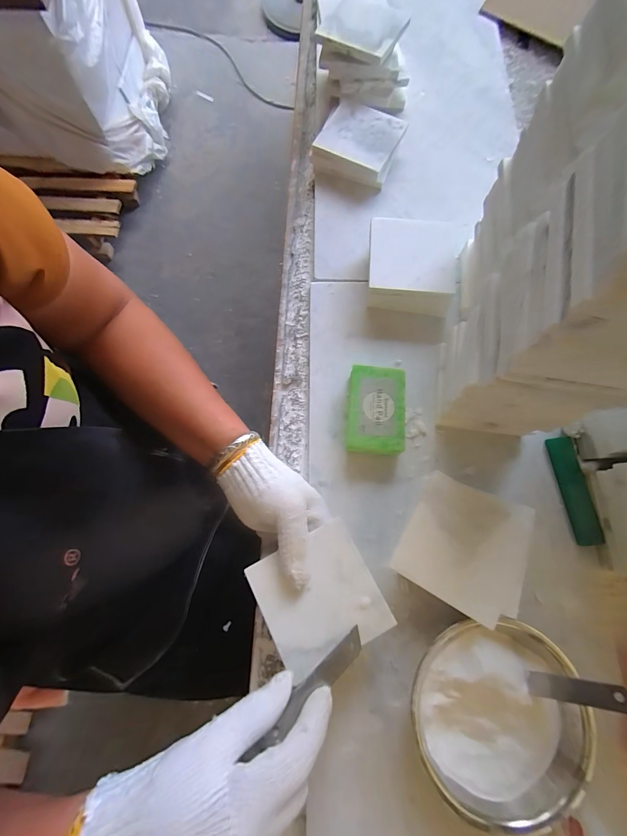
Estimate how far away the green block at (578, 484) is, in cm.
35.7
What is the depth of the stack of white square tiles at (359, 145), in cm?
46.6
